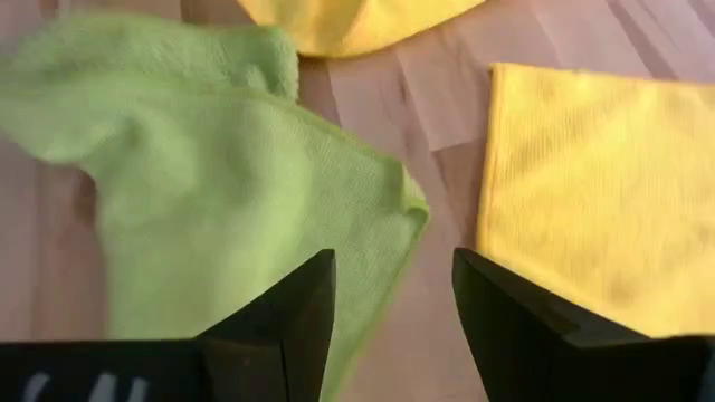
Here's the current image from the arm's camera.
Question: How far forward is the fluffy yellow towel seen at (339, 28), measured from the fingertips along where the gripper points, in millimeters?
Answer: ~149 mm.

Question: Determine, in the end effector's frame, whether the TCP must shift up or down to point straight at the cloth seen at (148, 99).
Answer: Up.

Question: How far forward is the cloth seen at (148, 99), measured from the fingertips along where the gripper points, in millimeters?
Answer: ~126 mm.

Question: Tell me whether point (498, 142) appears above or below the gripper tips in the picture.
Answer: Above.

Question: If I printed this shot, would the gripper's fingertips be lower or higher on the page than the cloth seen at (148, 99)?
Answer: Lower.

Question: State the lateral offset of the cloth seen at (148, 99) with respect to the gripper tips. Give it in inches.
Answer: Left by 5.5 in.

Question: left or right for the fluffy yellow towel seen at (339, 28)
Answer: Left.

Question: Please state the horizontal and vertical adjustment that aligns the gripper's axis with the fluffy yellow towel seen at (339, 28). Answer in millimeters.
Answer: Left by 25 mm, then up by 78 mm.

